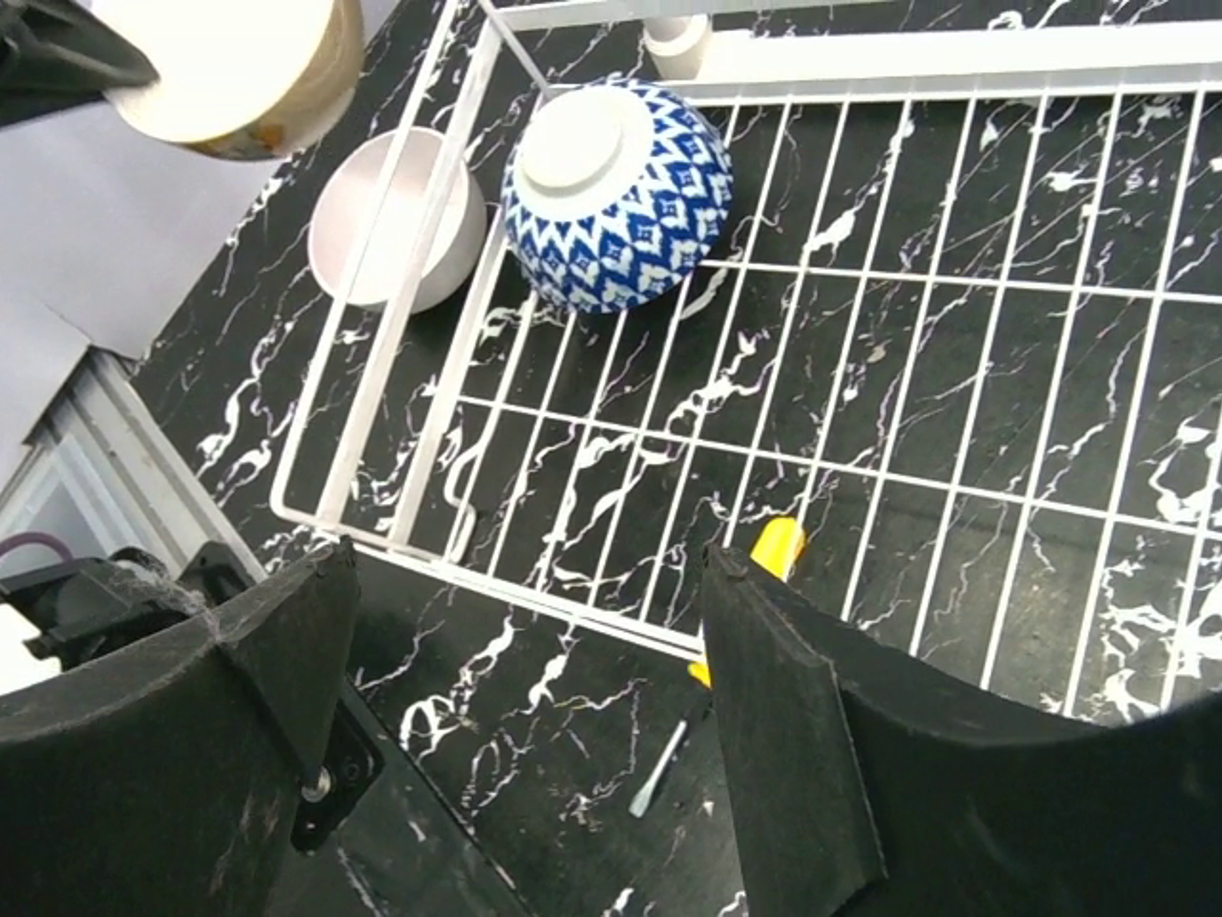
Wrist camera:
Depth estimate for the dish rack at (1039,67), please. [centimeters] Round it. Digits only.

35

Give me the depth of the white bowl at (337,209). [centimeters] Round it. Digits only.

50

Can the hand, opened 7 cm, get around the blue-white patterned bowl at (617,176)? Answer yes or no.

No

